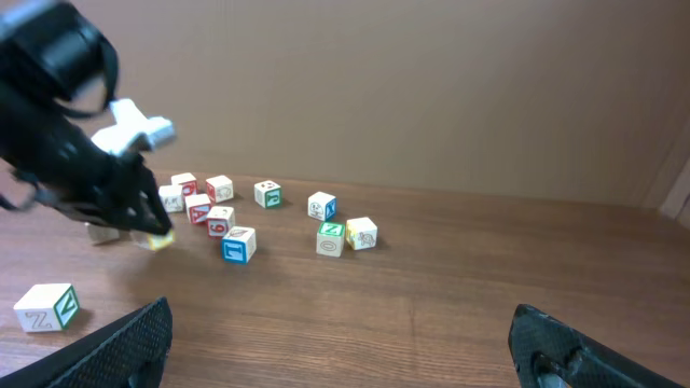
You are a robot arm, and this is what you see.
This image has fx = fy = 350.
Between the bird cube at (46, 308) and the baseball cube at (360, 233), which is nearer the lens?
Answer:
bird cube
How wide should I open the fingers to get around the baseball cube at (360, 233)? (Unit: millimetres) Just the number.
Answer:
39
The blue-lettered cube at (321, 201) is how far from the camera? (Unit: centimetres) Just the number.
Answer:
50.9
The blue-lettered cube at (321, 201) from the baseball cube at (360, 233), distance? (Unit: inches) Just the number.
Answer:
3.7
